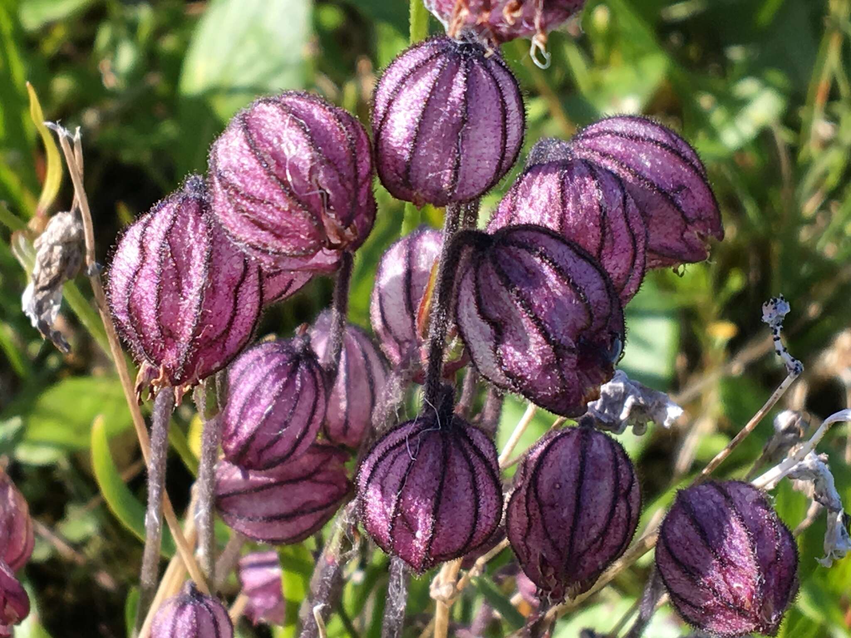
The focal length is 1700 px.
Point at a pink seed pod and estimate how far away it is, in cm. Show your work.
Position in the image: (183, 289)
Opposite edges: (173, 194), (193, 383)
Apparent span = √((193 - 173)² + (383 - 194)²) = 190 px
Actual span ≈ 1.5 cm
Depth = focal length × actual span / apparent span = 1700 × 1.5 / 190 = 13.4 cm
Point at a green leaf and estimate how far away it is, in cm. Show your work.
Position in the image: (119, 489)
Opposite edges: (92, 424), (167, 557)
Apparent span = √((167 - 92)² + (557 - 424)²) = 153 px
Actual span ≈ 1.5 cm
Depth = focal length × actual span / apparent span = 1700 × 1.5 / 153 = 16.7 cm
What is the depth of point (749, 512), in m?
0.143
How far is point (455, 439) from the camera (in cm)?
13.8
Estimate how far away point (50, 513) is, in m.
0.217
